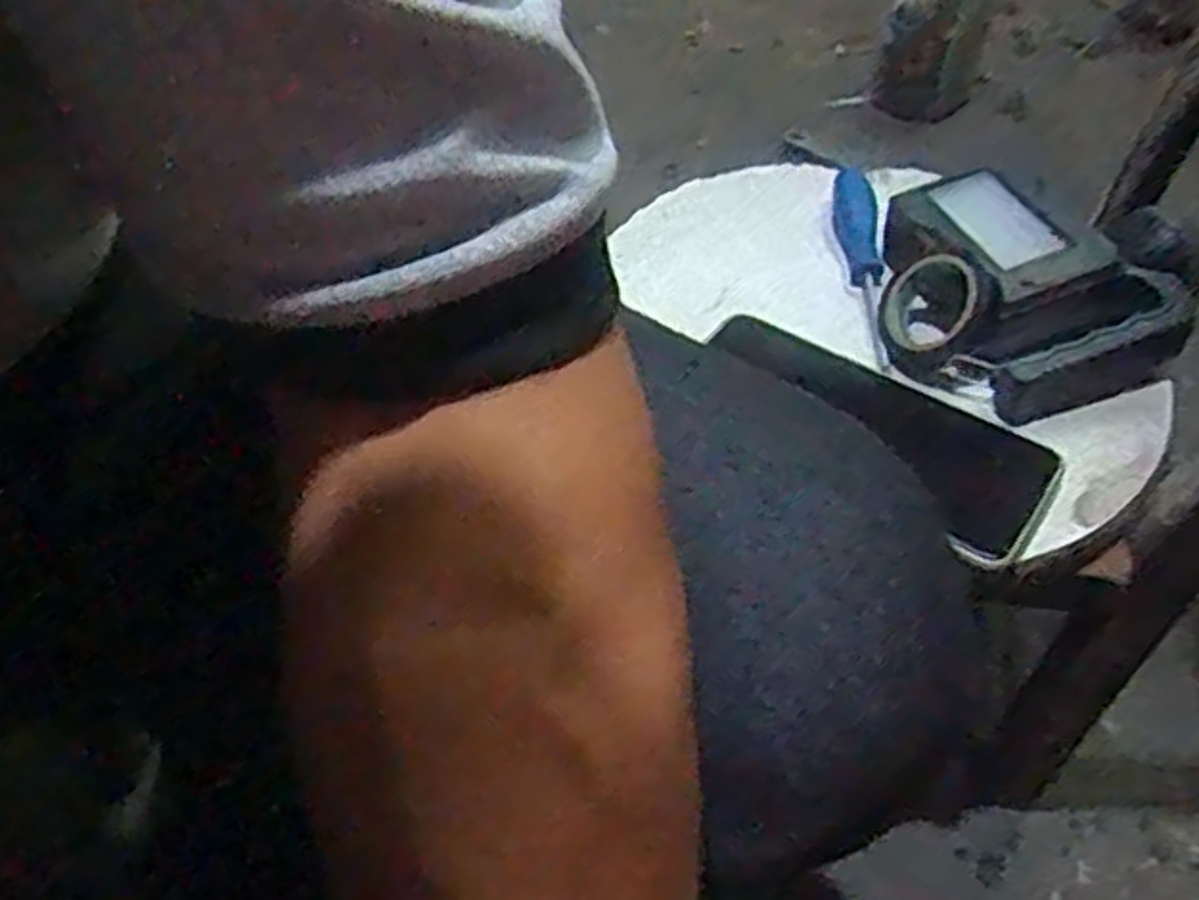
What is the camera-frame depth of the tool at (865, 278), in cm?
55.1
